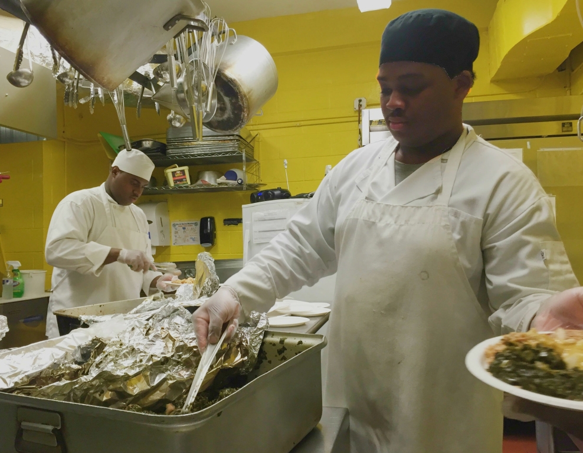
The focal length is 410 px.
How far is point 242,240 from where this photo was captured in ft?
12.1

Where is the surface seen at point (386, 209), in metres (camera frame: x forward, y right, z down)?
(1.06, 0.25, -0.05)

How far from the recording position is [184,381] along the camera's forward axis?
2.29ft

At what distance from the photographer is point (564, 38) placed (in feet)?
8.31

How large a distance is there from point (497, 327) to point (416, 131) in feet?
1.69

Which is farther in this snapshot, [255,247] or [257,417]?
[255,247]

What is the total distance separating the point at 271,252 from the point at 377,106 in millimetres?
2726

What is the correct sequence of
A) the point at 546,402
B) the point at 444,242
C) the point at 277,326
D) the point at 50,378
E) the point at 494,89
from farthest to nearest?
the point at 494,89, the point at 277,326, the point at 444,242, the point at 50,378, the point at 546,402

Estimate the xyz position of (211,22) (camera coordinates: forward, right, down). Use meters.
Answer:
(1.36, -0.27, -0.69)

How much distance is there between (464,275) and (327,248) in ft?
1.40

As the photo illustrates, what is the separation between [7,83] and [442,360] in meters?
2.78

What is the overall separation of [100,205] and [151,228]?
133cm

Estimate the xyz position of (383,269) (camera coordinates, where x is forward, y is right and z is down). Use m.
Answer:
(1.02, 0.23, 0.11)

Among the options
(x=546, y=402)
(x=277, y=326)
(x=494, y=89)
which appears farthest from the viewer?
(x=494, y=89)

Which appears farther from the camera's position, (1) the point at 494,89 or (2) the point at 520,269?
(1) the point at 494,89

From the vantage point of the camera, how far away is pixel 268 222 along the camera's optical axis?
111 inches

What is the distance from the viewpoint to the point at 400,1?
3.45m

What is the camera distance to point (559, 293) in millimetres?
779

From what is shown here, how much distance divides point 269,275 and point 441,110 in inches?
24.5

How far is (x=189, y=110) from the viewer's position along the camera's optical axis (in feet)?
4.21

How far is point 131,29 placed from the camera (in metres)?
0.86

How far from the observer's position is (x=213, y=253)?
3.76 m

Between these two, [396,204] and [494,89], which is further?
[494,89]
